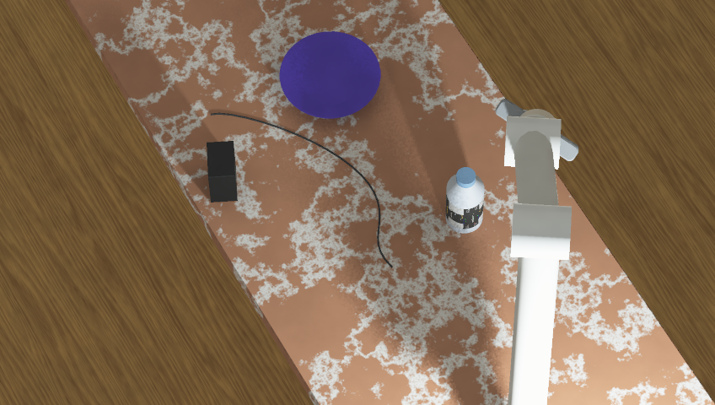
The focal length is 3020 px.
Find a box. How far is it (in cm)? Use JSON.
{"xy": [222, 171], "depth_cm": 471.3}
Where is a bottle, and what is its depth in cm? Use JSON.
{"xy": [465, 201], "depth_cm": 466.5}
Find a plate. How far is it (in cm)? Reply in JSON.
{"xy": [330, 74], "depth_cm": 488.6}
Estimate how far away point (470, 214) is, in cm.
469.8
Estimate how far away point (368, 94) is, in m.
4.85
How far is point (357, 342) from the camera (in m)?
4.66
